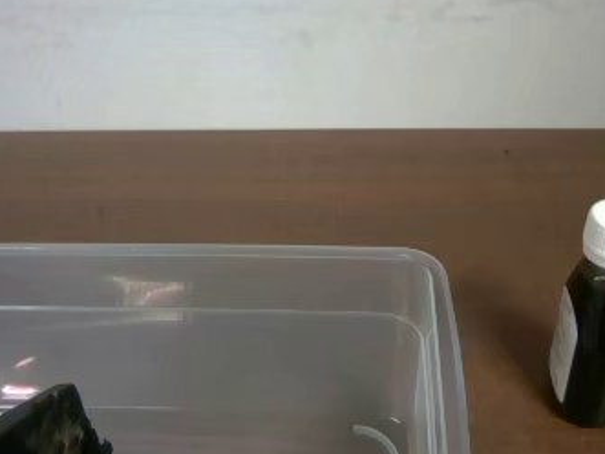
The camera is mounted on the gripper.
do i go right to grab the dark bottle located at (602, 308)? Yep.
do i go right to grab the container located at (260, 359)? Nope.
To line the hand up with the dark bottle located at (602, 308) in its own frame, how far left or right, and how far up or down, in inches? Right 4.1 in, down 3.3 in.
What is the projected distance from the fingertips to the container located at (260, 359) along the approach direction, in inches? Approximately 6.3 in.
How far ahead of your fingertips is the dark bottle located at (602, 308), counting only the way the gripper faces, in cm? Approximately 15.2 cm.
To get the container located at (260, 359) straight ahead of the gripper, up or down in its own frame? Down.
